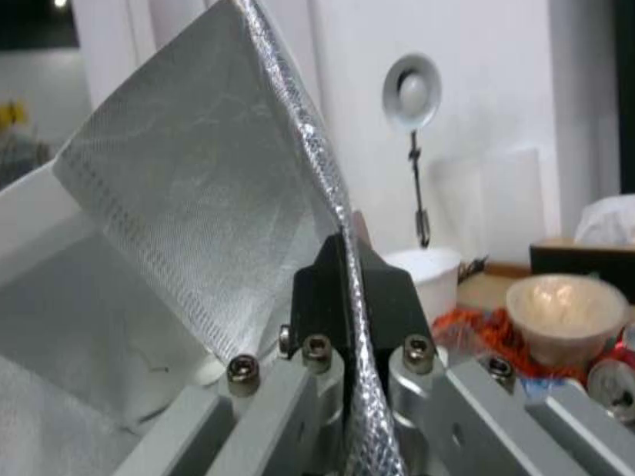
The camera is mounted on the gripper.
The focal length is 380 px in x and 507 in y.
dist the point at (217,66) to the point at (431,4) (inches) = 39.7
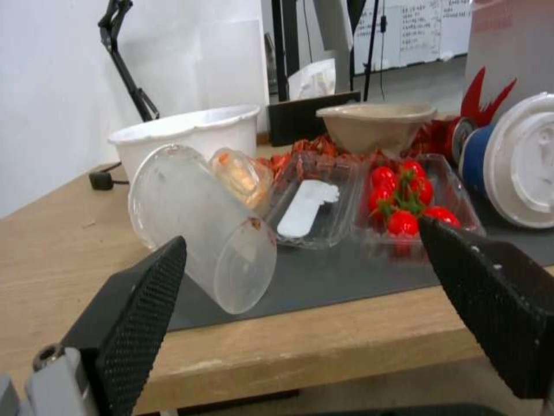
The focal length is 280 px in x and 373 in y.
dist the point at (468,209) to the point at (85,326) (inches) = 10.0
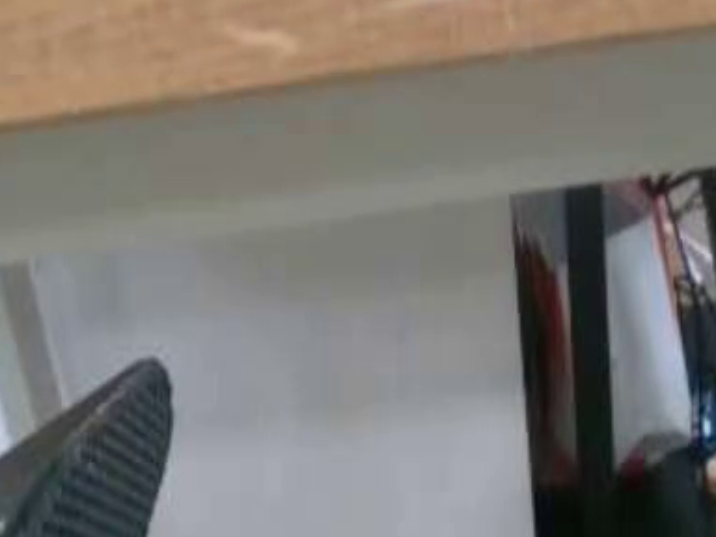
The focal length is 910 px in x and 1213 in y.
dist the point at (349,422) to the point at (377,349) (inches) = 2.6
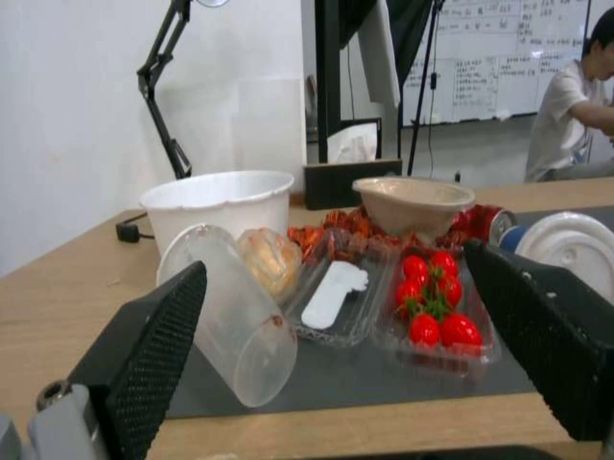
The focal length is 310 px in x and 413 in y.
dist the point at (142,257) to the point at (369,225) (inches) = 15.1
